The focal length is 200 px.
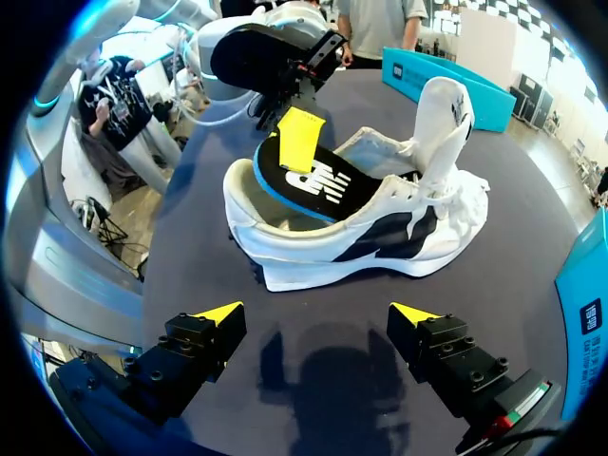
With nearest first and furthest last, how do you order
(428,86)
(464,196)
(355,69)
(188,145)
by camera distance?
1. (428,86)
2. (464,196)
3. (188,145)
4. (355,69)

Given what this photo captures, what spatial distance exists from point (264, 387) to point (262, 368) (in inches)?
0.82

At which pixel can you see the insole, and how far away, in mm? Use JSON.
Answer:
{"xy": [317, 180], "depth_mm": 127}

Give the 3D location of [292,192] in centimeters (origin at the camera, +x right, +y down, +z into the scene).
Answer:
(-1.5, -2.4, 11.6)

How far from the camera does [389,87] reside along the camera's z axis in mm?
493

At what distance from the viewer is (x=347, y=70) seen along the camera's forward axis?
63.6 centimetres

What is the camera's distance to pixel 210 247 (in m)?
0.24

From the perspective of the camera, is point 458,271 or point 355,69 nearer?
point 458,271

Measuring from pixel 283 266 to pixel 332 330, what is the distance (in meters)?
0.08

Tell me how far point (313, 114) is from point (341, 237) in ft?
0.28

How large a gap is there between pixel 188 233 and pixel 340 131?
0.32 metres

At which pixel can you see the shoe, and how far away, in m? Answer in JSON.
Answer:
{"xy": [380, 222], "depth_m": 0.134}

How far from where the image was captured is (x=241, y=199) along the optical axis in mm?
123

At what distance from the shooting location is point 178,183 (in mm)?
321

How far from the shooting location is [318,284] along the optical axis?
0.19m

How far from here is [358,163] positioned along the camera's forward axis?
159 millimetres

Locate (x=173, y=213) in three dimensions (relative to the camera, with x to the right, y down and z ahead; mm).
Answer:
(-248, -35, 280)

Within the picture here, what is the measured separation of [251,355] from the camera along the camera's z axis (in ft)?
0.54

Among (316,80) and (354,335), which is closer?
(316,80)
